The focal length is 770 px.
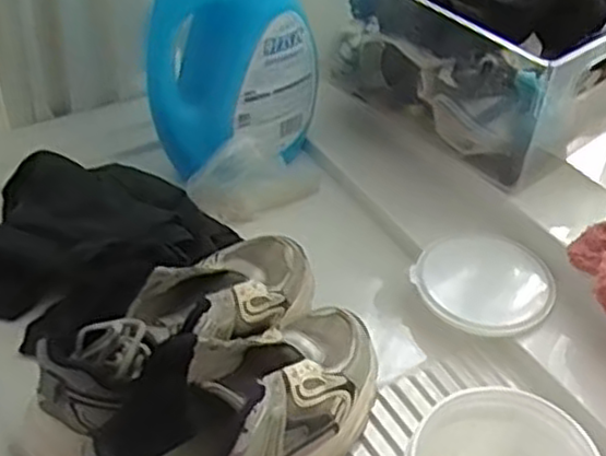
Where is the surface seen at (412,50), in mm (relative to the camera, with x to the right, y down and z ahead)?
(109, -172, 768)

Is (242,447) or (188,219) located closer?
(242,447)

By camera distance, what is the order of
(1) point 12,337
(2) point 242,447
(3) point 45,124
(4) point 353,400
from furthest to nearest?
(3) point 45,124, (1) point 12,337, (4) point 353,400, (2) point 242,447

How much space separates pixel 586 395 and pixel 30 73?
64.1 centimetres

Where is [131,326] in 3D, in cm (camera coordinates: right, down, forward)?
(-11.4, 6.8, 54.1)

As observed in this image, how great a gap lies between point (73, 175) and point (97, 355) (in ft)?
0.729

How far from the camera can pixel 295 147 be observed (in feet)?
2.721

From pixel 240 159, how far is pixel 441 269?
217 millimetres

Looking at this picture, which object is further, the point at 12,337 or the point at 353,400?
the point at 12,337

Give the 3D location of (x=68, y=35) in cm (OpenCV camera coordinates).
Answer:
(-22.6, -18.6, 82.8)

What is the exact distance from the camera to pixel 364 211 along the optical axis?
841 millimetres

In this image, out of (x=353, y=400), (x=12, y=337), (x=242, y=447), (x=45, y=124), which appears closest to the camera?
(x=242, y=447)

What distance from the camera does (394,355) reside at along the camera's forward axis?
0.643m

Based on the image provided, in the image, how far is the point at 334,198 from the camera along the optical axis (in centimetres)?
82.6

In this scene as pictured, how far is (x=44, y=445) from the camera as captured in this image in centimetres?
53.9

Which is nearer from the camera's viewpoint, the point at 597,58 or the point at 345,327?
the point at 345,327

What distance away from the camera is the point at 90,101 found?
2.985 feet

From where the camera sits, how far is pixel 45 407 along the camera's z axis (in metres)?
0.532

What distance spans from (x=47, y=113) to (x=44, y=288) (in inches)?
11.36

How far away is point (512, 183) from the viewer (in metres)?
0.716

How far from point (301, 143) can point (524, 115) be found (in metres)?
0.253

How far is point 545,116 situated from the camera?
2.235 ft

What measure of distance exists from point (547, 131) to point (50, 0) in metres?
0.485
